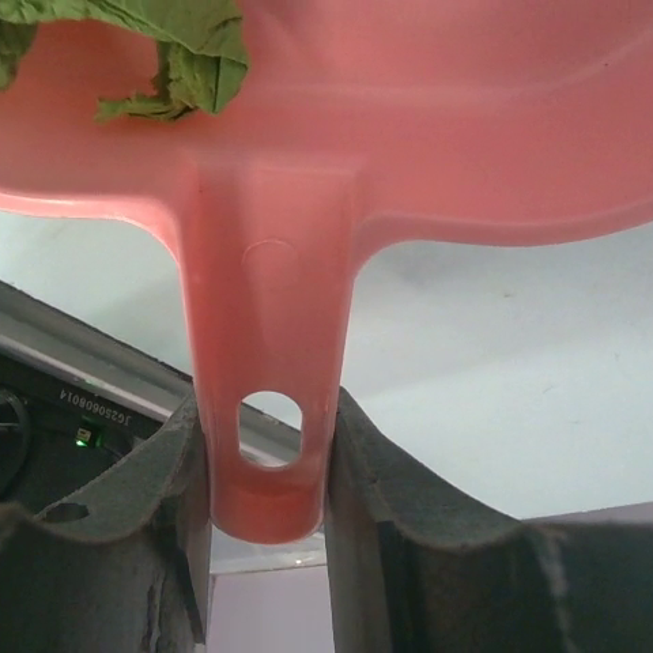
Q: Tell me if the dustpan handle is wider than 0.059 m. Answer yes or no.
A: no
